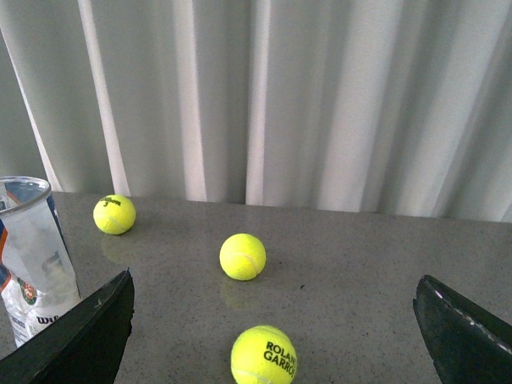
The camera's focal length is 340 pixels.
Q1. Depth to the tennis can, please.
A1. Depth: 10.3 inches.

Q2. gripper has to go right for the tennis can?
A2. no

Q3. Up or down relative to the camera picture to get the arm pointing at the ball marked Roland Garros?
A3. The gripper should go down.

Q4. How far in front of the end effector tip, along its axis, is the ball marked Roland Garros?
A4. It's 4.8 inches.

